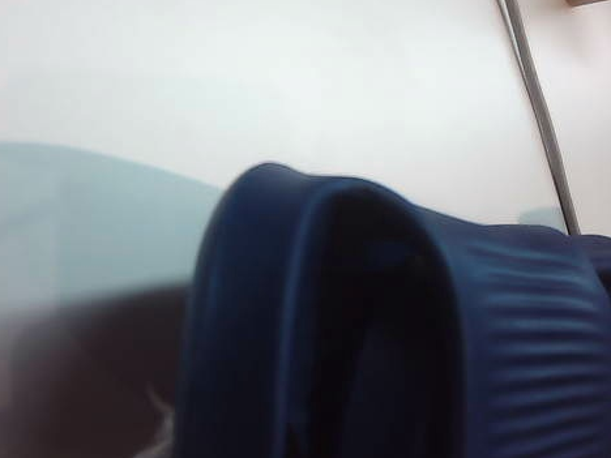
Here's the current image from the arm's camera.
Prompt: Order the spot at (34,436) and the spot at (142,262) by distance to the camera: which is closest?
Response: spot at (34,436)

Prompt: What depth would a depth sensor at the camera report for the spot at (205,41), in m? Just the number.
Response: 0.197

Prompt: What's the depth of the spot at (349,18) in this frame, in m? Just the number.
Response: 0.262

